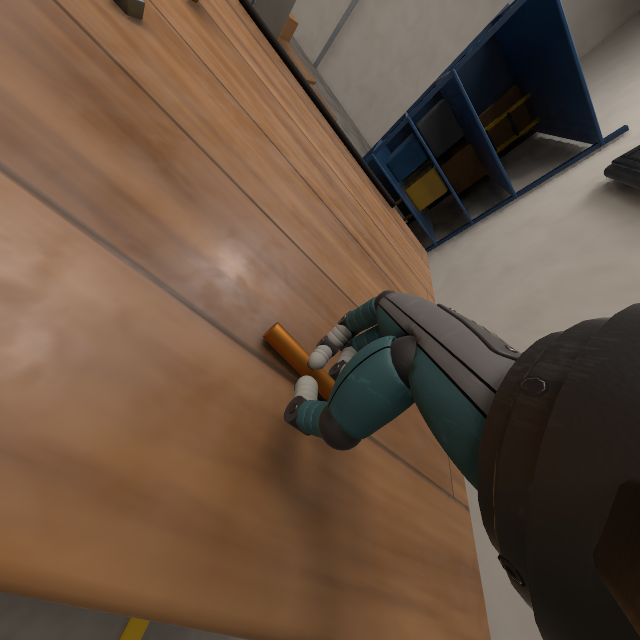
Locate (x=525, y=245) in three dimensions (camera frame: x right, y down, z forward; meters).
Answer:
(2.062, -0.747, 2.331)

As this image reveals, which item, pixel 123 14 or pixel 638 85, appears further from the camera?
pixel 638 85

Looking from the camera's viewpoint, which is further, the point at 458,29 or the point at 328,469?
the point at 458,29

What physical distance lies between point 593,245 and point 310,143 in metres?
2.614

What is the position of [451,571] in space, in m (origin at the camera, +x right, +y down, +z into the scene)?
(0.119, 0.228, 0.211)

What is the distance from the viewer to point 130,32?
21.4cm

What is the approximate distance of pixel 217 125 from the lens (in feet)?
0.811

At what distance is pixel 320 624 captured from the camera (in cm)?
12.4

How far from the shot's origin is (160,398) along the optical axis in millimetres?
117

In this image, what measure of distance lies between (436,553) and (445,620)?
0.038 m

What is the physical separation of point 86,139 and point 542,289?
8.673ft

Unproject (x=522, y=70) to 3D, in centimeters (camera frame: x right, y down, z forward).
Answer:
(260.3, -320.7, 298.6)

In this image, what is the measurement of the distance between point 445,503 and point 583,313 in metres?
2.146

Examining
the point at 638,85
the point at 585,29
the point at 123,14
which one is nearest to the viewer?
the point at 123,14

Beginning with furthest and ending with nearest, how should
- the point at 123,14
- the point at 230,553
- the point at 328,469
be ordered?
the point at 123,14, the point at 328,469, the point at 230,553

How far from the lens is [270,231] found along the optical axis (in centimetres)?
23.4

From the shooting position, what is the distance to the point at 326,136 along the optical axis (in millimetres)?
510

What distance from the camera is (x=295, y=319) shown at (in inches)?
8.14

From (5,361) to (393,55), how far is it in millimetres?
7390

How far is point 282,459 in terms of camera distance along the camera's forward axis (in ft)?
0.481

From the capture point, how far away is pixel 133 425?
10.6 centimetres

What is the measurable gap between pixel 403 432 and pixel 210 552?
0.656ft

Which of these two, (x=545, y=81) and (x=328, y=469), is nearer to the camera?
(x=328, y=469)
